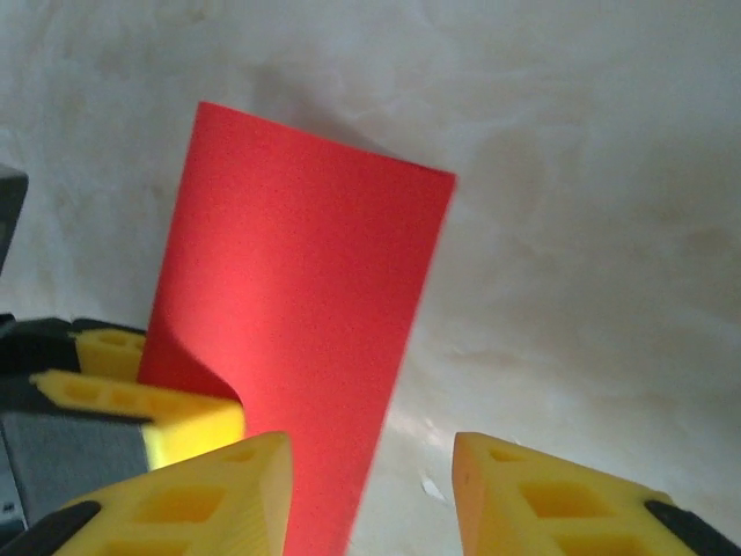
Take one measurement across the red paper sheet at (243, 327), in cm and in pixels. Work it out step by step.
Actual size ≈ 8.5 cm
Edge pixels: (155, 302), (396, 372)
Size in the image = sqrt((396 - 155)^2 + (372 - 302)^2) = 251 px
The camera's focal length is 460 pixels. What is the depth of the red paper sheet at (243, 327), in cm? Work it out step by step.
Depth = focal length * actual size / size in the image = 460 * 8.5 / 251 = 15.6 cm
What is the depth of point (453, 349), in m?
0.136
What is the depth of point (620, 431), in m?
0.113
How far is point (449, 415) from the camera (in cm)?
13.8
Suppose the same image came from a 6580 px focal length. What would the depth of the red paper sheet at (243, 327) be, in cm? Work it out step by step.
Depth = focal length * actual size / size in the image = 6580 * 8.5 / 251 = 222.8 cm
